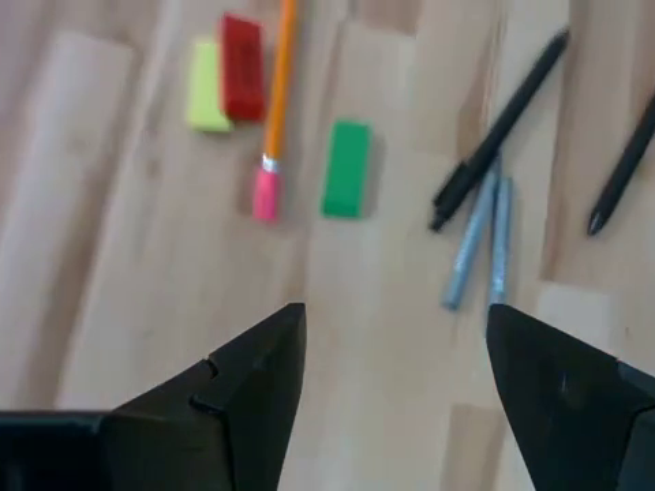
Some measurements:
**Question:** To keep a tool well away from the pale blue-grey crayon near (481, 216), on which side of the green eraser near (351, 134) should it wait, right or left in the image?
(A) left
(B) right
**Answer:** A

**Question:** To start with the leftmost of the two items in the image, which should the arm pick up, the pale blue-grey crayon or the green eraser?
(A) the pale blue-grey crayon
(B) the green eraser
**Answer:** B

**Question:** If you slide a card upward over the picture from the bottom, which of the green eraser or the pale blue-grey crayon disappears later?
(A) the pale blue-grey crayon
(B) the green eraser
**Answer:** B

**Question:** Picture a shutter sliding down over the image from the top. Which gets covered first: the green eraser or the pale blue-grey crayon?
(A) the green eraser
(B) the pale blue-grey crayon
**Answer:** A

